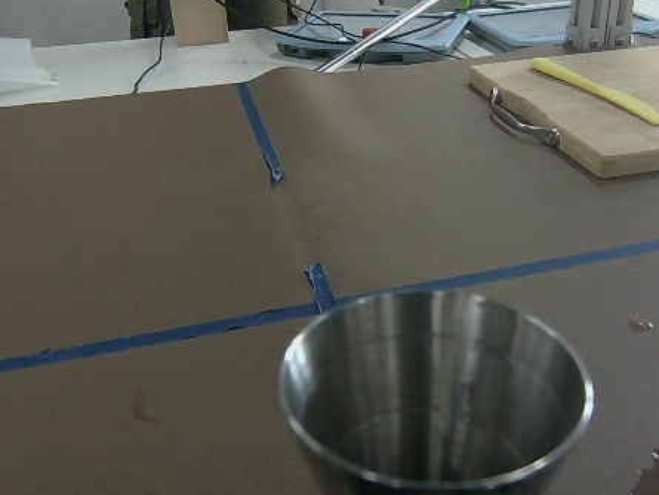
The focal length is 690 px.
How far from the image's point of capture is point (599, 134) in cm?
49.1

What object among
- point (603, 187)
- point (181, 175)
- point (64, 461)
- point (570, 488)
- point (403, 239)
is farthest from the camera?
point (181, 175)

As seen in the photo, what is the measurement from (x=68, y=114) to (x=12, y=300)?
0.30 meters

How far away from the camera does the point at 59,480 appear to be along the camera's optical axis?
0.893ft

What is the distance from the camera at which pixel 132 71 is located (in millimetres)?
1130

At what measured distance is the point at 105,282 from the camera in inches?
15.35

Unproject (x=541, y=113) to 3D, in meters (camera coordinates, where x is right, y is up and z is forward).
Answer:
(0.170, 0.107, 0.540)

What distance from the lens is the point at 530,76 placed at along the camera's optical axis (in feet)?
2.02

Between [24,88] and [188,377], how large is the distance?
0.89 metres

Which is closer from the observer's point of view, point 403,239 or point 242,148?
point 403,239

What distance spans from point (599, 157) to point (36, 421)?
1.225ft

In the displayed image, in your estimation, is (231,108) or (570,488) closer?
(570,488)

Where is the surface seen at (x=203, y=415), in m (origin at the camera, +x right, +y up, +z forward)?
(-0.052, -0.070, 0.296)

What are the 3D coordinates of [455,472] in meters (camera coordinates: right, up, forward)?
(0.037, -0.066, 0.206)

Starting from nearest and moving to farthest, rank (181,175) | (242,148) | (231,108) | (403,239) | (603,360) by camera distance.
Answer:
(603,360) < (403,239) < (181,175) < (242,148) < (231,108)

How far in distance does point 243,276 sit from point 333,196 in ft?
0.35

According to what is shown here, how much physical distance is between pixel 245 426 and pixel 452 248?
0.556 feet

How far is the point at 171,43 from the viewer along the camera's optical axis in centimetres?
127.3

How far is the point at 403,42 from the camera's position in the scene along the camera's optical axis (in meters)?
1.09

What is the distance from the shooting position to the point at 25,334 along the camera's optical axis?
0.35 metres

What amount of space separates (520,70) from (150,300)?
42.8 cm

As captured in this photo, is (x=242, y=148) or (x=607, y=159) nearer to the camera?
(x=607, y=159)

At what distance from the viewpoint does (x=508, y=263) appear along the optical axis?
0.38 meters
